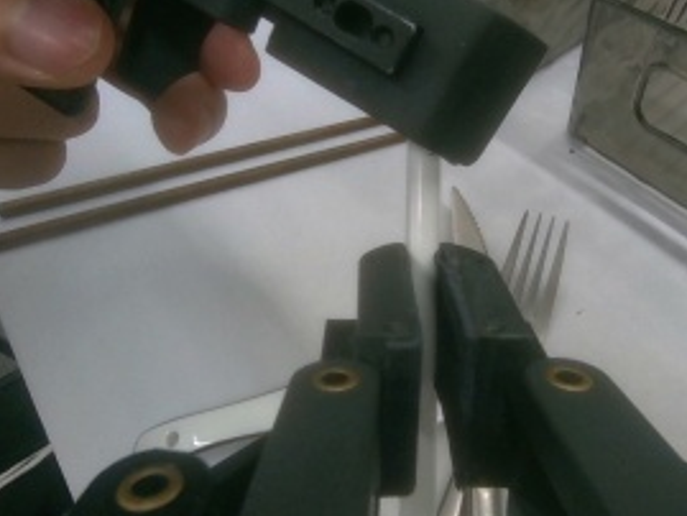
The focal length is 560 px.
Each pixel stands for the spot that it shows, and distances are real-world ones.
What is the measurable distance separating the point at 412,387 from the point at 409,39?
0.05m

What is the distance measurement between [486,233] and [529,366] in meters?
0.18

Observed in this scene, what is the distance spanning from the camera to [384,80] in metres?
0.09

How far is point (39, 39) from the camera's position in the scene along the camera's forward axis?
109 mm

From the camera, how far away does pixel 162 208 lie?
28.9 cm

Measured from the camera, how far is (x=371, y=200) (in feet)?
0.88

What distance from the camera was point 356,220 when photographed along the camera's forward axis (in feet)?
0.86

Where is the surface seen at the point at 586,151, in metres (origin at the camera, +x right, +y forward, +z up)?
(0.116, 0.260, 0.051)

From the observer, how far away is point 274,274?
0.832 feet

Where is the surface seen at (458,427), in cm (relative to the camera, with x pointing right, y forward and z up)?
(1.6, 7.9, -2.4)

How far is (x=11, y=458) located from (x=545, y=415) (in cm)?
35.9

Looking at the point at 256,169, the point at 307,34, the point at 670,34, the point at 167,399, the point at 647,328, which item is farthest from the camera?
the point at 256,169

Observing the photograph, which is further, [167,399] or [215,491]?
[167,399]

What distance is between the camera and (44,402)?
23.9 centimetres

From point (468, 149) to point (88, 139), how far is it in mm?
293

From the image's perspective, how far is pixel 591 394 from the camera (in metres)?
0.06

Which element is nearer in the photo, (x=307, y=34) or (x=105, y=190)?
(x=307, y=34)
